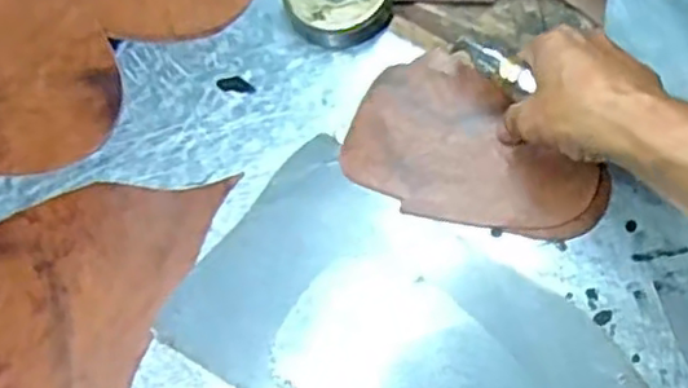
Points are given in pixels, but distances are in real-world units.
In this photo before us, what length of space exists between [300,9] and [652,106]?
27.0 centimetres

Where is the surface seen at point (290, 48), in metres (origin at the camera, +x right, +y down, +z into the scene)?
(-0.038, -0.105, 0.609)

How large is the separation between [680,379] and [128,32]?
1.449 ft

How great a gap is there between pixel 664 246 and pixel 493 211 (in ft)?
0.349

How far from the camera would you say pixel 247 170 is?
1.868 feet

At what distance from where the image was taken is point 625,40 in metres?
0.588

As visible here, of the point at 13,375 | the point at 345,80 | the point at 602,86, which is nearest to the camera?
the point at 602,86

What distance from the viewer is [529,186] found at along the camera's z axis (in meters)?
0.530

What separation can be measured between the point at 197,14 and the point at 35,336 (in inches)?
9.91

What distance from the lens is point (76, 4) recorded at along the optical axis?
2.074ft

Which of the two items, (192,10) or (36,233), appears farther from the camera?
(192,10)

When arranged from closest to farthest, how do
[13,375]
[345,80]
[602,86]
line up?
[602,86], [13,375], [345,80]

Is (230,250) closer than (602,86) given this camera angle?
No

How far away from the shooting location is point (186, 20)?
621mm

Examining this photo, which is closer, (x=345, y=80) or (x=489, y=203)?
(x=489, y=203)

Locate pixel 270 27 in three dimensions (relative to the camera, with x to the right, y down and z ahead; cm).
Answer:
(-5.3, -12.2, 61.7)

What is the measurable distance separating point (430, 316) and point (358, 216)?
0.081 meters

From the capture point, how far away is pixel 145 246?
553 millimetres

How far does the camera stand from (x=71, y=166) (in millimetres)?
584

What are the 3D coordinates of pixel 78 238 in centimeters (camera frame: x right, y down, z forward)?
(-17.3, 2.9, 56.0)

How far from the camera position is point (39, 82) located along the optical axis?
0.608 metres

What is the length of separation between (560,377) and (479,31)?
0.878 ft

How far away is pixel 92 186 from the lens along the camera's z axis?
1.889ft
